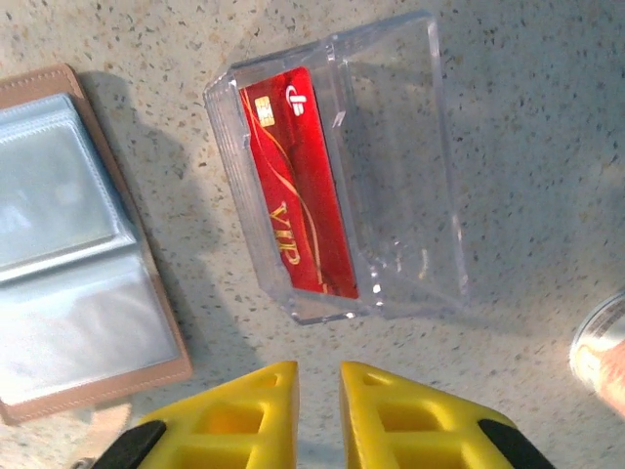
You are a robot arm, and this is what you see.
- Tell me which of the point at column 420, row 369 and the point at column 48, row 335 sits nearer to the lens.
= point at column 48, row 335
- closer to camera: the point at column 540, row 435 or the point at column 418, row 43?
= point at column 418, row 43
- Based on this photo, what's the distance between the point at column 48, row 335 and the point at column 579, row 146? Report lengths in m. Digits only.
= 0.286
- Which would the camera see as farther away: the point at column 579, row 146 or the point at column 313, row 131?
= point at column 579, row 146
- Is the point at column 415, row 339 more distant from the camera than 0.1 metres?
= yes
